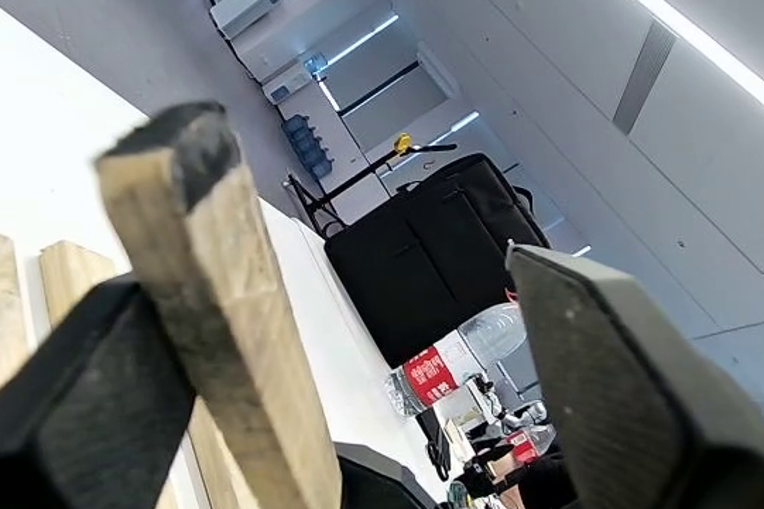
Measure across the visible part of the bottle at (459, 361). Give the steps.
True size ≈ 7.7 cm
Edges: (443, 338), (470, 378)
Size in pixels = √((470 − 443)² + (378 − 338)²) = 48 px
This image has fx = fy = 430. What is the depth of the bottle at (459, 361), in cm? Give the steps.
Distance = focal length × true size / size in pixels = 430 × 7.7 / 48 = 69.0 cm
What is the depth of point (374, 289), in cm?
85.9
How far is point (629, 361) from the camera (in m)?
0.055
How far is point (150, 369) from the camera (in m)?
0.062
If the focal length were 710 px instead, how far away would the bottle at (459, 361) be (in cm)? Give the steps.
Distance = focal length × true size / size in pixels = 710 × 7.7 / 48 = 113.9 cm
